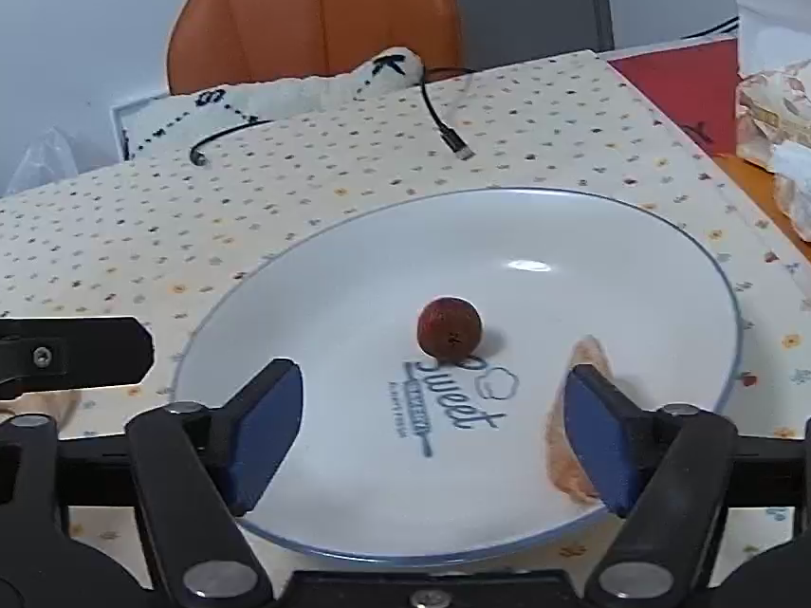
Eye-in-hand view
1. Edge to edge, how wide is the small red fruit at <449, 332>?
2.5 cm.
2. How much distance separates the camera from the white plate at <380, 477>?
23.0 cm.
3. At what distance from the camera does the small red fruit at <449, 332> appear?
26.9 cm.
